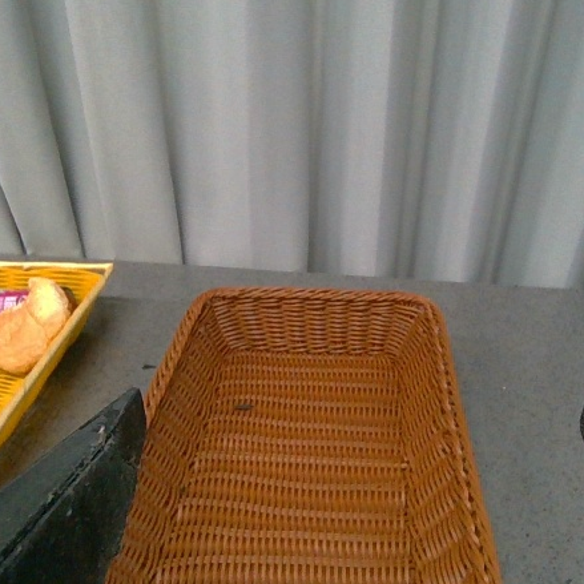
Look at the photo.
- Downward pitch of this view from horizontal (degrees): 31 deg
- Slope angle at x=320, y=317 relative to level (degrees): 77 deg
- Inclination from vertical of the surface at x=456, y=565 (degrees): 25 deg
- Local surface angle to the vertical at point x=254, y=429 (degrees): 89 deg
